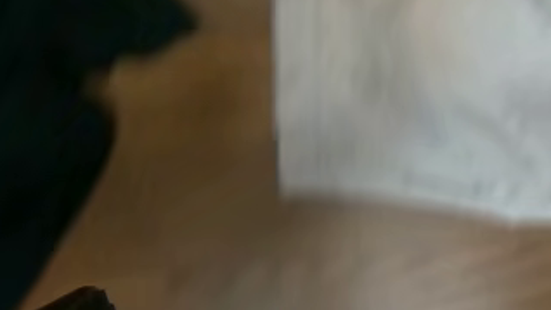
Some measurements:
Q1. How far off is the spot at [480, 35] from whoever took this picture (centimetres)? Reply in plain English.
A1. Seen from the camera, the spot at [480, 35] lies at a depth of 37.3 centimeters.

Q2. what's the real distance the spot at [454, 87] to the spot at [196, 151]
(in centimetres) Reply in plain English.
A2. The estimated distance from the spot at [196, 151] to the spot at [454, 87] is 18.4 centimeters.

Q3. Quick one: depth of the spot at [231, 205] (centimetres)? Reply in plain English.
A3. From where the picture was taken, the spot at [231, 205] is about 40.9 centimeters away.

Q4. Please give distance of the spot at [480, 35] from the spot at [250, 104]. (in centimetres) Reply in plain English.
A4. In the real scene, the spot at [480, 35] and the spot at [250, 104] are separated by 16.7 centimeters, point to point.

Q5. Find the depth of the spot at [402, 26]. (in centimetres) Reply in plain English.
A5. The spot at [402, 26] is at a depth of 37.6 centimeters.

